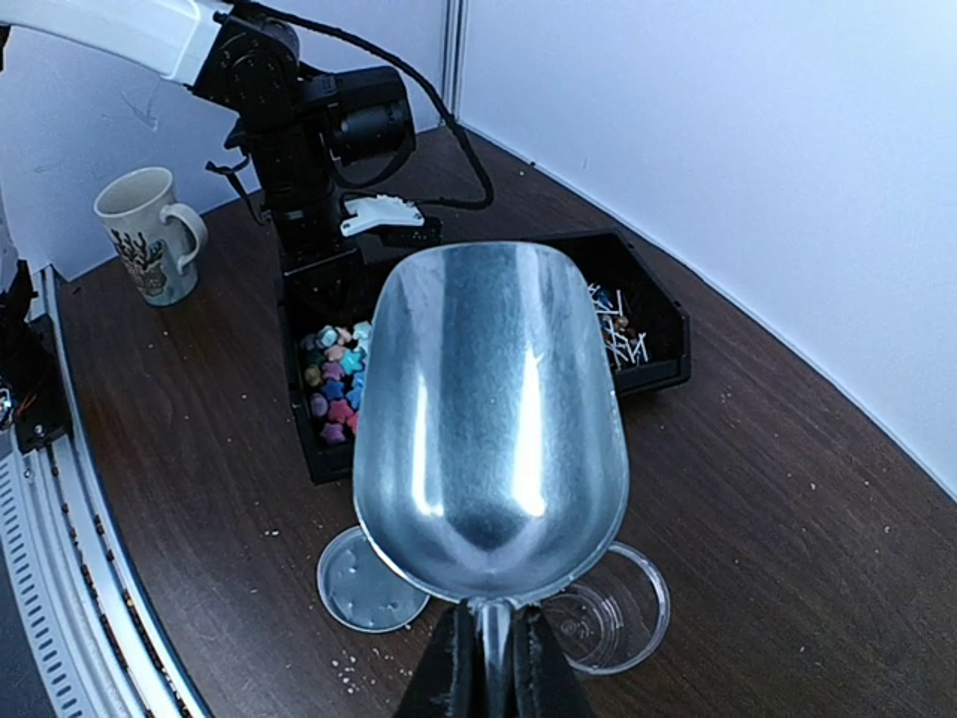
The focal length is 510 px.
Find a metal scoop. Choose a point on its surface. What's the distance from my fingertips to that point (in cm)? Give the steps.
Where the fingertips would meet: at (494, 627), depth ≈ 9.2 cm
Metal scoop: at (489, 477), depth ≈ 11.7 cm
Forward = object depth - fingertip depth = 11.7 - 9.2 = 2.5 cm
Right of the fingertips ≈ -0.1 cm
Down from the fingertips ≈ -2.6 cm
Distance = √(forward² + right² + down²) = √(2.5² + (-0.1)² + (-2.6)²) = 3.6 cm
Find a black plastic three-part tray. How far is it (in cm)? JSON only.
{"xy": [606, 258], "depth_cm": 54.1}
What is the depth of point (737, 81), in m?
0.48
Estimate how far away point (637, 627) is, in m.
0.35
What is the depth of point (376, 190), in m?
0.68
